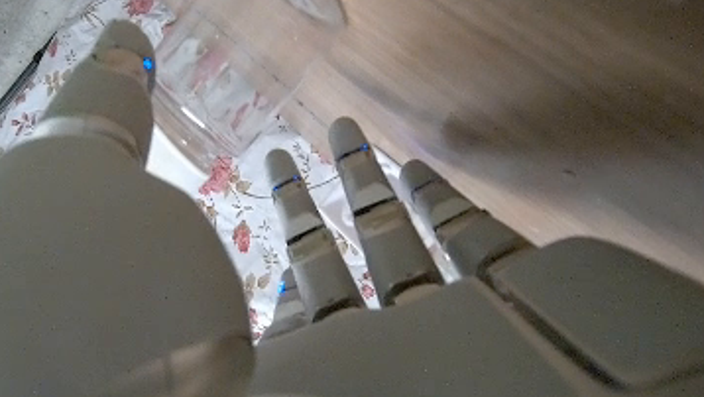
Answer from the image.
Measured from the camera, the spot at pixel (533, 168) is 13.8 centimetres away.
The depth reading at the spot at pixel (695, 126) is 8.1 centimetres.
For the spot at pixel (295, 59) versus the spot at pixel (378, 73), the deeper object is the spot at pixel (378, 73).
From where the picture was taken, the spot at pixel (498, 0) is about 8.8 centimetres away.
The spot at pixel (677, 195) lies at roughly 9.9 centimetres from the camera.
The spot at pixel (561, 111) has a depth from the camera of 10.3 centimetres.
